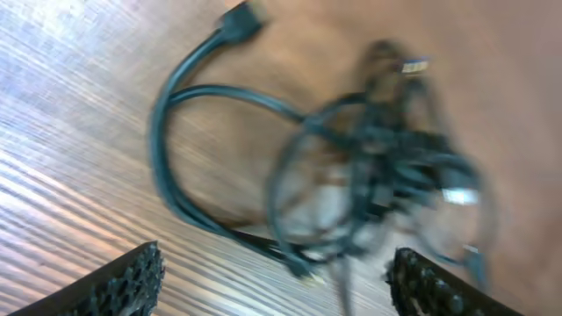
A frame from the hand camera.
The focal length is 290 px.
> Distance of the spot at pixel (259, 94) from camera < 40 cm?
Yes.
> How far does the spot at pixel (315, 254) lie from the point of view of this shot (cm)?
21.1 cm.
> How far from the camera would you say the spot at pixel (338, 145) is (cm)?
19.4 cm.
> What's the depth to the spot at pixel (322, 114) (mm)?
184 mm.
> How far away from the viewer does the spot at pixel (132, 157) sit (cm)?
15.0 cm.
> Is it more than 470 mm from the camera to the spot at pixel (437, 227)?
No.
